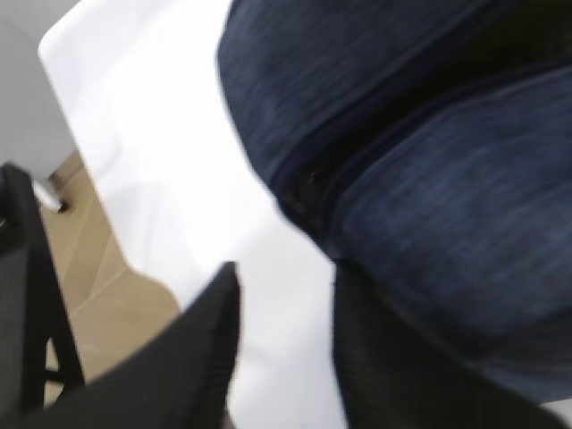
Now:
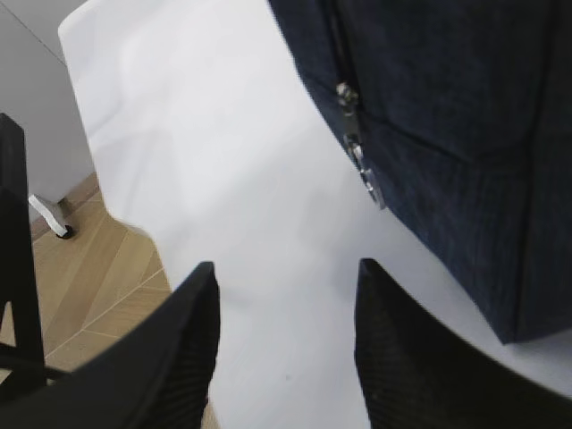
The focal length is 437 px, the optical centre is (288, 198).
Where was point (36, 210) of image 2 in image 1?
hidden
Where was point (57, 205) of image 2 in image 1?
[49, 179]
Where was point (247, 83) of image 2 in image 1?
hidden
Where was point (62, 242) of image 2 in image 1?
[58, 216]
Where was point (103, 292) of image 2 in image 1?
[106, 264]
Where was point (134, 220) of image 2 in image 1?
[154, 274]
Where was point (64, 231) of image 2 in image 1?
[59, 205]
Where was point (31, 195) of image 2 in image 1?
hidden
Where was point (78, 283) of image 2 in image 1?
[80, 256]
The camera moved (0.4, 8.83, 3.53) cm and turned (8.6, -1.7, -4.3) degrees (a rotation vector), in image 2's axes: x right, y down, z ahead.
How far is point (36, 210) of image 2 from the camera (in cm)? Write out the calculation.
Same point in image 1: hidden, so can't triangulate
Estimated depth ≈ 152.1 cm
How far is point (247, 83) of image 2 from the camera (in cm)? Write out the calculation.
Same point in image 1: hidden, so can't triangulate
Estimated depth ≈ 33.3 cm
